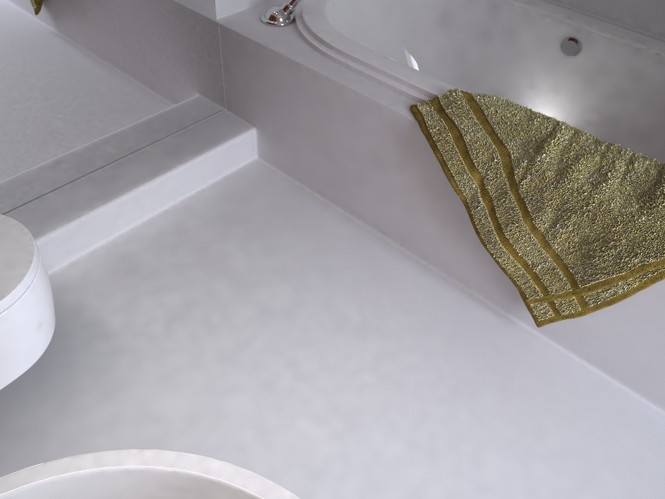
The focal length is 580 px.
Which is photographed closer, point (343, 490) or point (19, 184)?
point (343, 490)

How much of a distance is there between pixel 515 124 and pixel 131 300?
3.72 ft

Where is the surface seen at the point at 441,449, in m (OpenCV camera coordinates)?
(0.26, 0.47, 1.35)

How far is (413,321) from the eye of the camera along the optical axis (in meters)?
1.62

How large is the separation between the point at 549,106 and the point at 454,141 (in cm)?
89

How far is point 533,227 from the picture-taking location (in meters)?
1.39

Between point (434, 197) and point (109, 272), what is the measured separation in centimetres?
97

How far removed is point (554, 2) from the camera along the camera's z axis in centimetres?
215

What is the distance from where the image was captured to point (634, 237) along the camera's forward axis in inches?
48.9

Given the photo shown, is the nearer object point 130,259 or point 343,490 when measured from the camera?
point 343,490

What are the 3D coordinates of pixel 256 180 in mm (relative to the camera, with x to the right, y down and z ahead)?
(-269, -241, 2027)

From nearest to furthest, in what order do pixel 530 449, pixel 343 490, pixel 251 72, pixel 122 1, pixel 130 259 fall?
pixel 343 490, pixel 530 449, pixel 122 1, pixel 130 259, pixel 251 72

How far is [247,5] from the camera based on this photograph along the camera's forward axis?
1.96 metres

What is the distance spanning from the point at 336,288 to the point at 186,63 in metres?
0.88

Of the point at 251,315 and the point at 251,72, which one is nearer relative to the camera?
the point at 251,315

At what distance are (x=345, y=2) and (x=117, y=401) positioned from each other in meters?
1.55

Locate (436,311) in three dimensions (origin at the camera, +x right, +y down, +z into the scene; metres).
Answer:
(0.30, 0.18, 1.65)

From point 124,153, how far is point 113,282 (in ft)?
1.50

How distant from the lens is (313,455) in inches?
52.2

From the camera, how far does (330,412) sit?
1.41m

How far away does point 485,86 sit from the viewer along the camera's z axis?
2279 mm

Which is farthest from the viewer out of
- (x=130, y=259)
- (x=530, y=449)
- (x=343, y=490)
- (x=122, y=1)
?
(x=130, y=259)

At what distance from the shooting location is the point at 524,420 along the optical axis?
4.66ft
